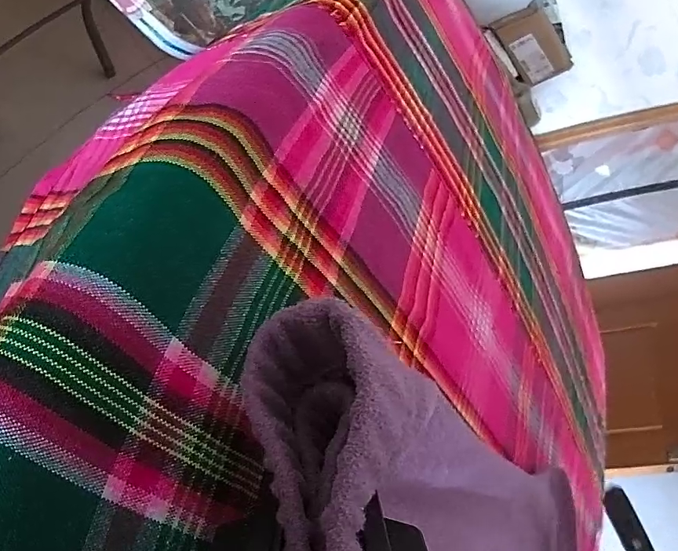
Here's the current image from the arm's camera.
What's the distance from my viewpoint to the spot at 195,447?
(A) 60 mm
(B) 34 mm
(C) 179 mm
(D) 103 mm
(D) 103 mm

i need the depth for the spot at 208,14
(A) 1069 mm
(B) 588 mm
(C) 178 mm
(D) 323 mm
(D) 323 mm

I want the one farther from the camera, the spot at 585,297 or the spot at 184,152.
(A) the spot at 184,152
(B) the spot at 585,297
(B) the spot at 585,297

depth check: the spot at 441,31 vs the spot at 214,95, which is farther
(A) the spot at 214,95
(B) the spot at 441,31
(B) the spot at 441,31

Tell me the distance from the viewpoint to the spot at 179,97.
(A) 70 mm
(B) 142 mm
(B) 142 mm

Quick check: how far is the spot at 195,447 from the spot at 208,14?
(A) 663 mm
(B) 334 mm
(B) 334 mm

